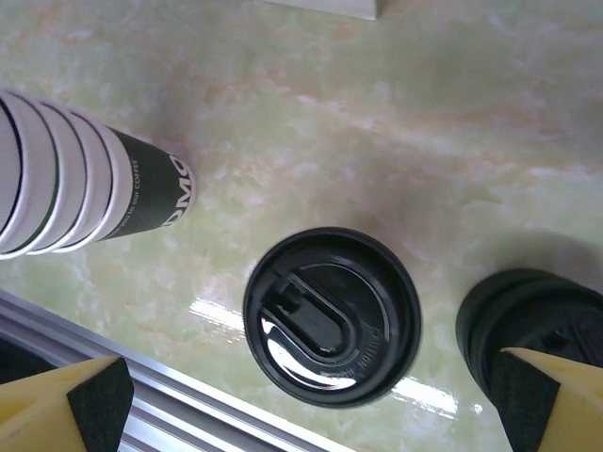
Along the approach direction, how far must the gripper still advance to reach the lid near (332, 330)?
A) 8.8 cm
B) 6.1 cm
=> B
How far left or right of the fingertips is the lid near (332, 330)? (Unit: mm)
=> 11 mm to the right
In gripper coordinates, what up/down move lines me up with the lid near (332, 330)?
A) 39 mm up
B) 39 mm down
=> B
